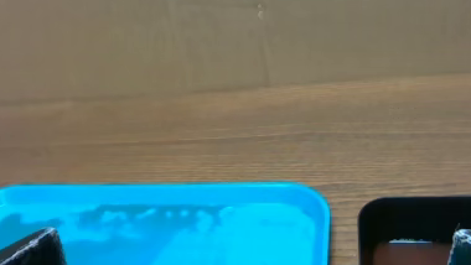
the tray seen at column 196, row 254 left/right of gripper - left
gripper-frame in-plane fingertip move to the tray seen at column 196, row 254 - left: 5 centimeters, down: 19 centimeters
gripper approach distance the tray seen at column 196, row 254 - 19 centimeters
